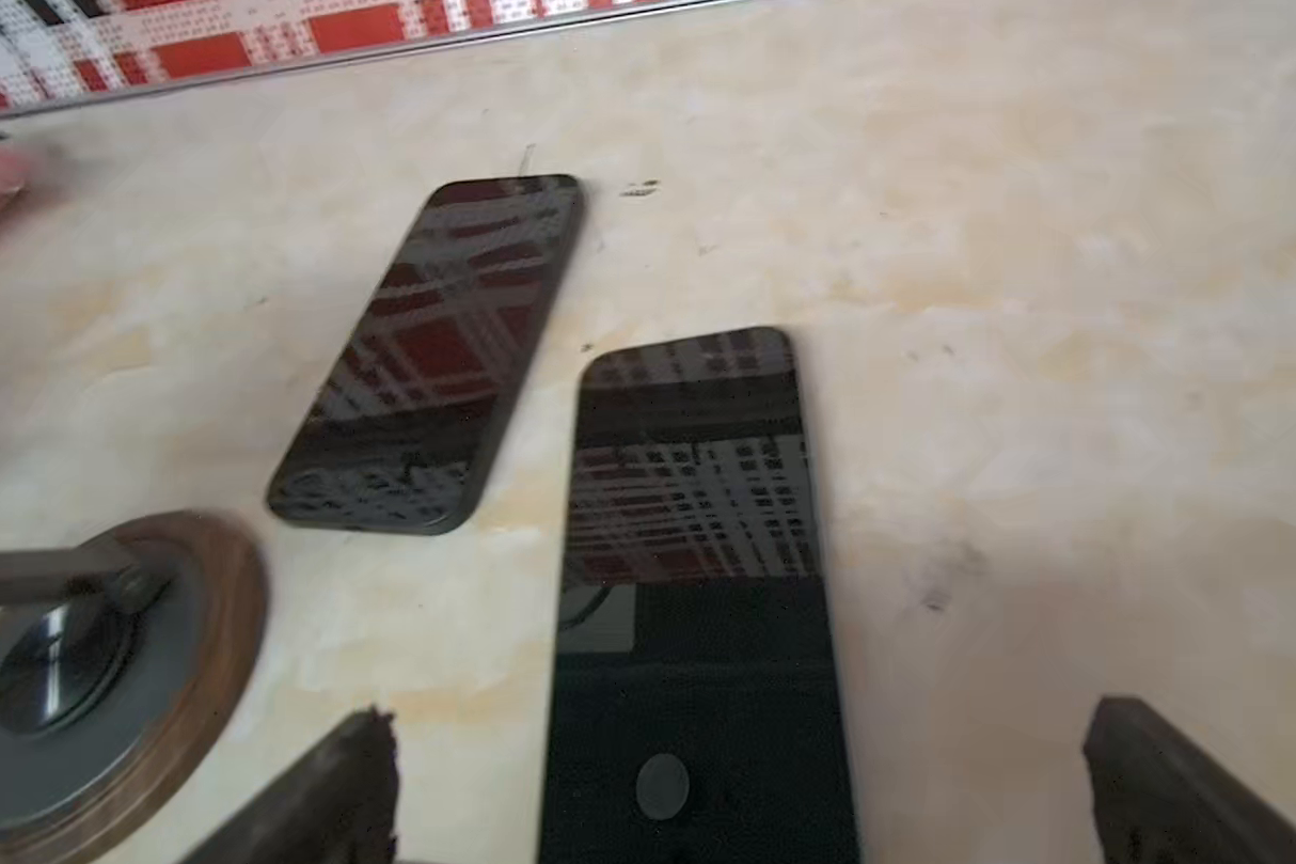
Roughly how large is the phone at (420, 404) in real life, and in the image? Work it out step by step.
Physical size ≈ 14.9 cm
Edge pixels: (353, 530), (543, 175)
Size in pixels = √((543 − 353)² + (530 − 175)²) = 403 px
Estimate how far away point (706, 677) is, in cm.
16.9
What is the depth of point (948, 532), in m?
0.189
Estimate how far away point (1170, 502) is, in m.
0.184
